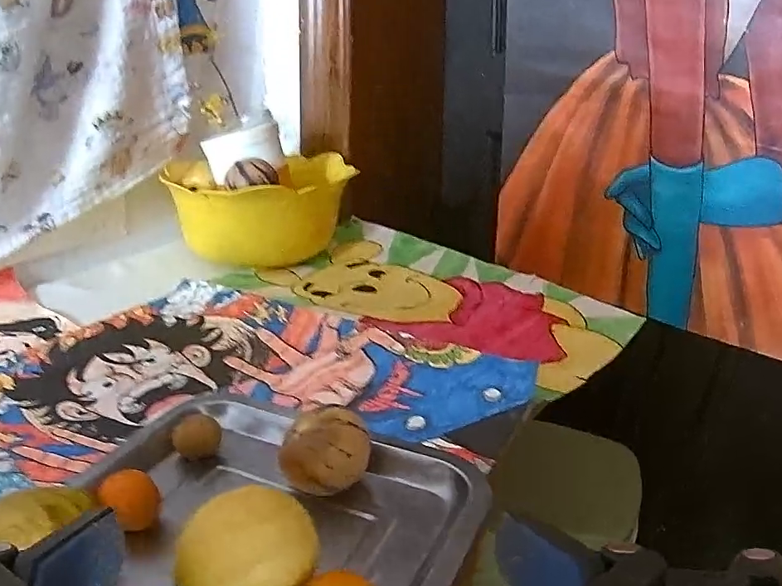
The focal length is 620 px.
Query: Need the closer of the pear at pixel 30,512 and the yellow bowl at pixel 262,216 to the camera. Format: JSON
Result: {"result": "pear"}
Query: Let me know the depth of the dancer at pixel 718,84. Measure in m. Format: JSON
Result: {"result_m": 0.574}
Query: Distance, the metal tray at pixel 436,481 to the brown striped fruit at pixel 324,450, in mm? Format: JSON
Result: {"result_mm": 68}
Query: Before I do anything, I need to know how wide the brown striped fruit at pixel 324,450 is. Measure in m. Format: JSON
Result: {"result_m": 0.047}
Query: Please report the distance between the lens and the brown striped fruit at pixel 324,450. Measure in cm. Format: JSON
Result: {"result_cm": 30.8}
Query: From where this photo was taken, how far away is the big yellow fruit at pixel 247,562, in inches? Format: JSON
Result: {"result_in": 9.3}
